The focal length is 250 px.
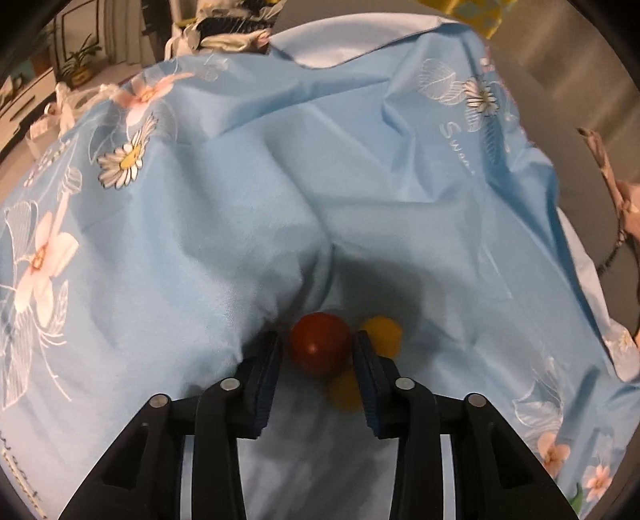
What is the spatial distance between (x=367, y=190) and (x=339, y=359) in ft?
0.419

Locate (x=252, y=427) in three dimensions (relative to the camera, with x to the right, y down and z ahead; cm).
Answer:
(-2.0, 4.8, 6.4)

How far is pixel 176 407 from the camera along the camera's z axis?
6.6 cm

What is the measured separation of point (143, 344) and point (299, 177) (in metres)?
0.145

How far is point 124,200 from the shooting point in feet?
0.413

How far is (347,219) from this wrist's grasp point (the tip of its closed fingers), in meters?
0.073

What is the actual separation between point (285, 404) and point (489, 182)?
0.369 metres

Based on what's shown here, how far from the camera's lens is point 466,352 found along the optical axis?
0.124m

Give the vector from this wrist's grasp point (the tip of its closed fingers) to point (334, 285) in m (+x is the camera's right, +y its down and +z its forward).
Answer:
(0.009, -0.028, 0.003)

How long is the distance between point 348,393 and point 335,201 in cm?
11.8

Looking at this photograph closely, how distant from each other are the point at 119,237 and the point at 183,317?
0.257ft

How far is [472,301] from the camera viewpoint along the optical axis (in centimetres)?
14.0

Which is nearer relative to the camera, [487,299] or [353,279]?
[353,279]

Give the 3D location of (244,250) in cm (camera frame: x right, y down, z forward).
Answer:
(-3.5, -1.1, 11.3)

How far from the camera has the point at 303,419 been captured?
11.4 centimetres

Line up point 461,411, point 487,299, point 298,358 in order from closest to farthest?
point 461,411, point 298,358, point 487,299

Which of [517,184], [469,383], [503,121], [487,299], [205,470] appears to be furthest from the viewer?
[517,184]

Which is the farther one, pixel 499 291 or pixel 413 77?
pixel 413 77

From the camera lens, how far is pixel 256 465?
0.097 meters

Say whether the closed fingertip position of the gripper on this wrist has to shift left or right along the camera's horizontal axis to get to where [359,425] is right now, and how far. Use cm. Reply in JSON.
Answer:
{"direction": "right", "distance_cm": 2.4}

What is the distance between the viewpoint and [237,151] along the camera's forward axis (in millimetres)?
144

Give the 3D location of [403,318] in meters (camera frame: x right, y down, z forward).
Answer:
(0.047, 0.025, 0.130)

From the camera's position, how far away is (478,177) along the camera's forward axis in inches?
10.85

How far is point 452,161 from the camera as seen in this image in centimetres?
24.4

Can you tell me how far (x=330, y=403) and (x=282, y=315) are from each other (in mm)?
57

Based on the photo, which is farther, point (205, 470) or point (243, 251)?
point (243, 251)

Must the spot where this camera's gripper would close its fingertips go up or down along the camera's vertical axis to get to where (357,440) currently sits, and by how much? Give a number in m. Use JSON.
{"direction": "down", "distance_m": 0.060}
